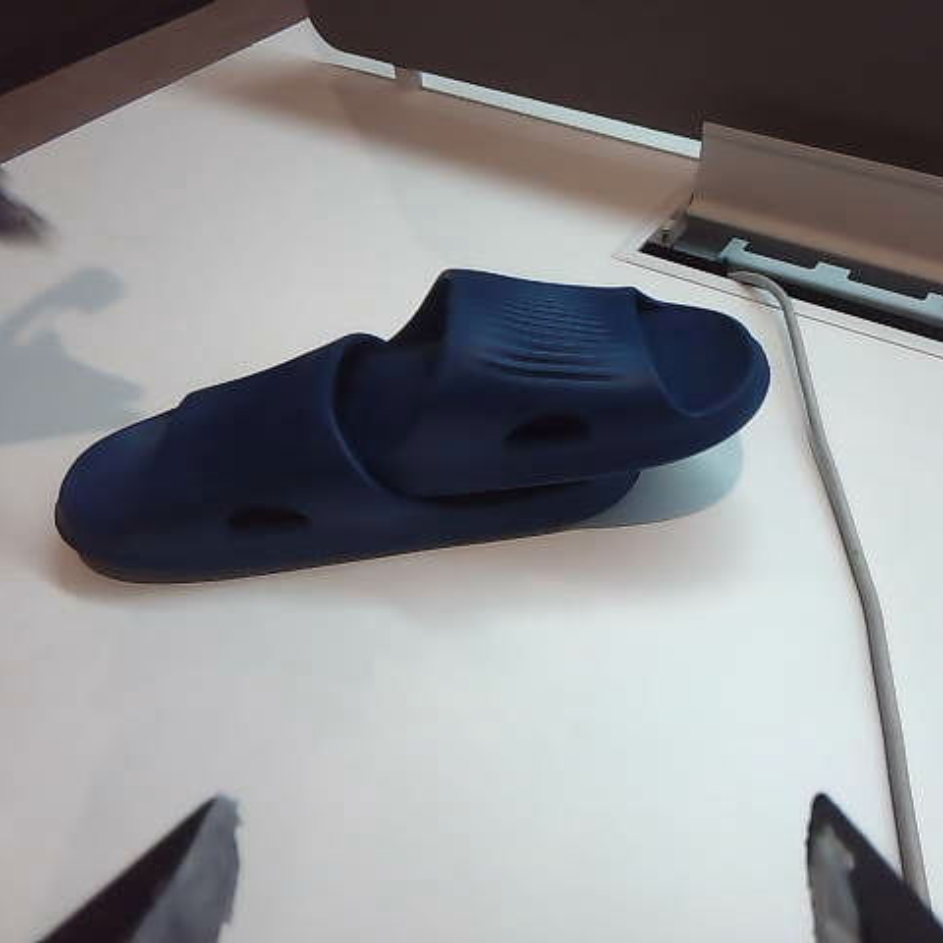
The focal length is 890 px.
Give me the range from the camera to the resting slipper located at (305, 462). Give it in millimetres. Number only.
400
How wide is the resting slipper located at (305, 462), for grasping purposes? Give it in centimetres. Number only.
10.9
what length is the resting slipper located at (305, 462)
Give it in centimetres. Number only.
33.7
